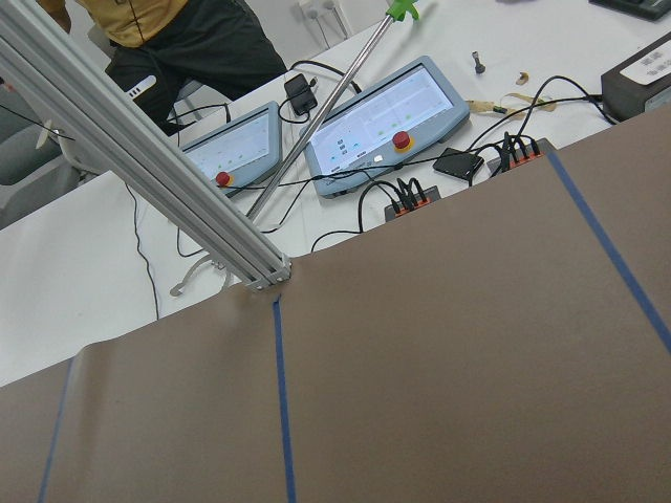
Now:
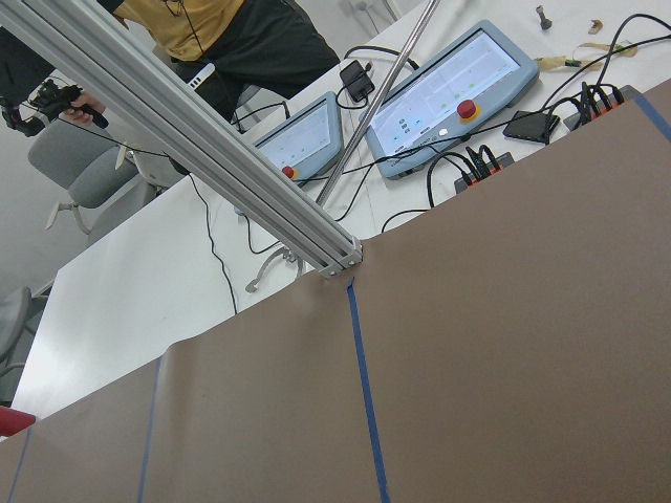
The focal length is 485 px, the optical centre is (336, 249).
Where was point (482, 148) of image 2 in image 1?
[412, 180]
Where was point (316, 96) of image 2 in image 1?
[258, 104]
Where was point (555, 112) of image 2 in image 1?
[480, 154]
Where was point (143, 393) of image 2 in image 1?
[50, 395]
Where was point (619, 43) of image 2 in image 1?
[541, 97]
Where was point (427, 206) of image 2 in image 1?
[356, 229]
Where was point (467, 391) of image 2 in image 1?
[377, 413]
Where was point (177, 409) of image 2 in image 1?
[87, 414]
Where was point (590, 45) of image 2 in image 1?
[516, 95]
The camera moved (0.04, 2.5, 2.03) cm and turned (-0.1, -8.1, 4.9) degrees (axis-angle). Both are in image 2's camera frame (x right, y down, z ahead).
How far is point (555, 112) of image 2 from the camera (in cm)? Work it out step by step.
In image 1: (480, 154)
Lens distortion: small
Corrected for the turn = (480, 154) rotated by (0.1, 8.1, -4.9) degrees = (549, 132)
Shift in y = 132 − 112 = 20 px
Pixels from centre = 132 − 249 = -117 px
Depth = (focal length × move down − pixels from centre × move ahead) ÷ shift = (485 × 2.5 − (-117) × 2.03) ÷ 20 = (1212.5 − (-237.51)) ÷ 20 = 1450.01 ÷ 20 = 72.5 cm
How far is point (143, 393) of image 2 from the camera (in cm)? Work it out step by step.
In image 1: (50, 395)
Lens distortion: small
Corrected for the turn = (50, 395) rotated by (0.1, 8.1, -4.9) degrees = (148, 404)
Shift in y = 404 − 393 = 11 px
Pixels from centre = 404 − 249 = 155 px
Depth = (focal length × move down − pixels from centre × move ahead) ÷ shift = (485 × 2.5 − 155 × 2.03) ÷ 11 = (1212.5 − 314.65) ÷ 11 = 897.85 ÷ 11 = 81.6 cm
